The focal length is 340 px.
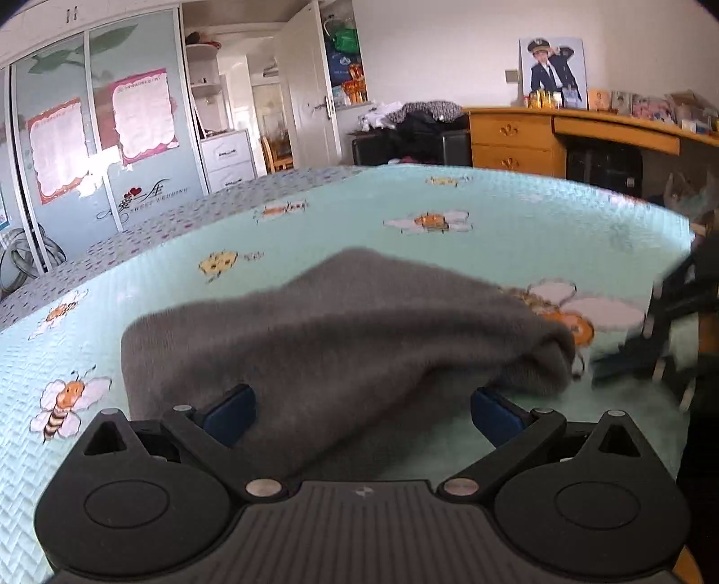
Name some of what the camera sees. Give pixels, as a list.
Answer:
- grey knit garment (342, 341)

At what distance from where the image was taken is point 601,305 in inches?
10.79

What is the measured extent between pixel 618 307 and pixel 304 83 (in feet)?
10.26

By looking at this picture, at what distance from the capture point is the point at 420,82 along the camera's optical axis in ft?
6.57

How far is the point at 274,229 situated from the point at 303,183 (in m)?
0.58

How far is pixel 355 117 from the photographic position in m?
2.50

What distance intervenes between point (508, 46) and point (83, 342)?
231.1cm

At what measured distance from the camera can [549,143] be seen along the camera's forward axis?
116.1 cm

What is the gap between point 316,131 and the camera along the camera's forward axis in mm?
2726

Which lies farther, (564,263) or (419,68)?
(419,68)

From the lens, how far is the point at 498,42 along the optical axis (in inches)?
57.23

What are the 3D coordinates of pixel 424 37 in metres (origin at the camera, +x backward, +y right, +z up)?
(-1.758, 0.409, 1.888)

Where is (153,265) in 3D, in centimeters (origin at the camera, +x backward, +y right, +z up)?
(-59.9, -44.2, 8.9)

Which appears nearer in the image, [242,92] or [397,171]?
[397,171]

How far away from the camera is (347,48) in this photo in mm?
2198

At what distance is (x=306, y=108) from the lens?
2.67 meters

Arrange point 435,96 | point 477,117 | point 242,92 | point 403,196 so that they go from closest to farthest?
point 403,196, point 477,117, point 435,96, point 242,92

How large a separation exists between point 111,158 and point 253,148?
110.7cm
